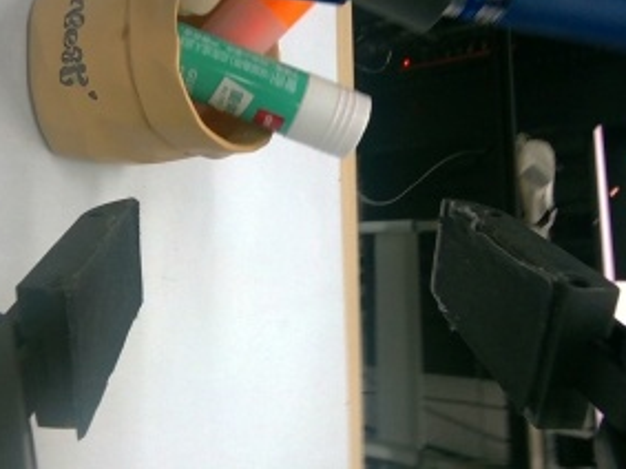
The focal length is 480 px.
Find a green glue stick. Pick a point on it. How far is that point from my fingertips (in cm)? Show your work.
Where the fingertips would meet: at (282, 230), depth ≈ 11.2 cm
Green glue stick: at (237, 80), depth ≈ 16.8 cm
Forward = object depth - fingertip depth = 16.8 - 11.2 = 5.6 cm
Right of the fingertips ≈ -1.1 cm
Down from the fingertips ≈ -4.9 cm
Total distance = sqrt(forward^2 + right^2 + down^2) = sqrt(5.6^2 + (-1.1)^2 + (-4.9)^2) = 7.5 cm
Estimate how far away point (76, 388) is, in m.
0.070
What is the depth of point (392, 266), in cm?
167.4
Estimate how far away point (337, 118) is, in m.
0.171
